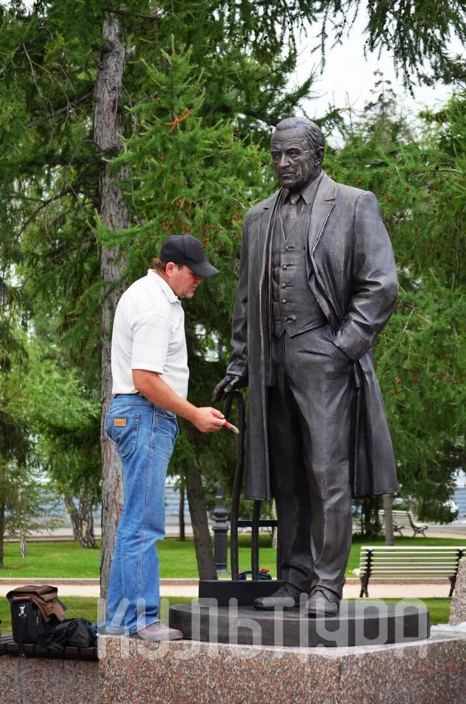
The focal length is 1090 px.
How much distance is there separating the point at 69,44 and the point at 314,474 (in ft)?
26.0

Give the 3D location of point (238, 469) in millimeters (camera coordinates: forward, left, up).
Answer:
(5000, -24, -540)

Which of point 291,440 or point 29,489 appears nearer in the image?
point 291,440

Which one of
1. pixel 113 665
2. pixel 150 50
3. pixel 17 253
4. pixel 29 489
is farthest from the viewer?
pixel 29 489

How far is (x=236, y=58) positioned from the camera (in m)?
11.5

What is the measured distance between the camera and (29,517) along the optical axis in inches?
985

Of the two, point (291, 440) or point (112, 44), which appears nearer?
point (291, 440)

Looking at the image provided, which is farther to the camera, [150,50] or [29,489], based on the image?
[29,489]

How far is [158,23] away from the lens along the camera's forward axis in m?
11.4

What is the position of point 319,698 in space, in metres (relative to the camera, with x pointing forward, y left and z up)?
(4.12, -0.33, -1.31)

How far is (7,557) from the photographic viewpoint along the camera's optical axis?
2722cm

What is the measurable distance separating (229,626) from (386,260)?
5.70 ft

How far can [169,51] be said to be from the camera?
10.8m

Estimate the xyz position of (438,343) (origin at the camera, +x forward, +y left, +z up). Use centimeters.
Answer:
(1009, -190, 8)

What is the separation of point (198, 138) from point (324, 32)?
317 cm

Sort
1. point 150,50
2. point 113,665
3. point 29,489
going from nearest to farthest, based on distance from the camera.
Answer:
point 113,665, point 150,50, point 29,489

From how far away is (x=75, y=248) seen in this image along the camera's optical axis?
1311 cm

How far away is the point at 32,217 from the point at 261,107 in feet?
9.68

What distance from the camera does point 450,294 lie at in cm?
1036

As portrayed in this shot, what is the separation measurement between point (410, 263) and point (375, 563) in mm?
5460

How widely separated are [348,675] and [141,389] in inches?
58.3

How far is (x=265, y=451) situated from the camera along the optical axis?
492 centimetres

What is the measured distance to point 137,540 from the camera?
4.71 meters
